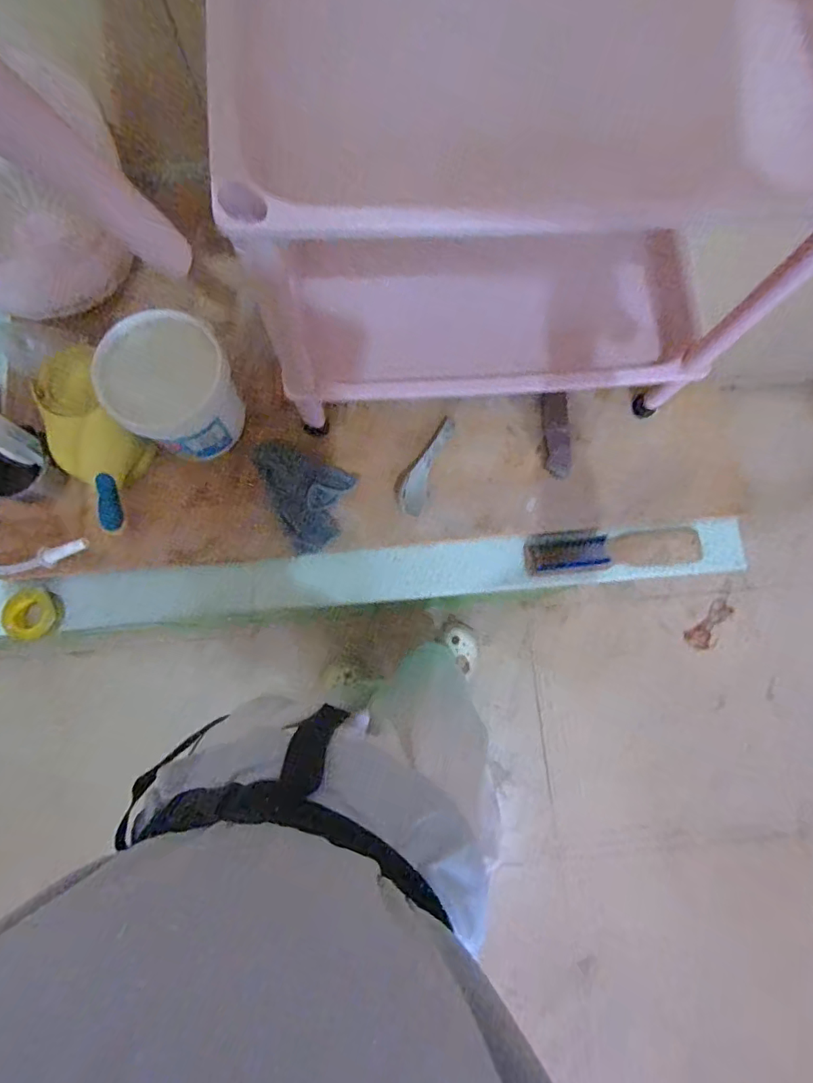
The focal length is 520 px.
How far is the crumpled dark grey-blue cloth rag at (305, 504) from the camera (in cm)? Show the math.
Edge pixels: (297, 447), (297, 554)
Actual size parallel to the image plane: about 12.2 cm
Size in pixels = 554 - 447 = 107 px
Distance = focal length * actual size / size in pixels = 520 * 12.2 / 107 = 59.3 cm
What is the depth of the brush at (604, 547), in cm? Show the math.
Edge pixels: (524, 555), (700, 544)
Actual size parallel to the image plane: about 20.5 cm
Size in pixels = sqrt((700 - 524)^2 + (555 - 544)^2) = 176 px
Distance = focal length * actual size / size in pixels = 520 * 20.5 / 176 = 60.6 cm
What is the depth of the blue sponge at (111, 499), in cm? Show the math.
Edge pixels: (102, 473), (114, 533)
Actual size parallel to the image plane: about 6.7 cm
Size in pixels = sqrt((114 - 102)^2 + (533 - 473)^2) = 61 px
Distance = focal length * actual size / size in pixels = 520 * 6.7 / 61 = 57.1 cm
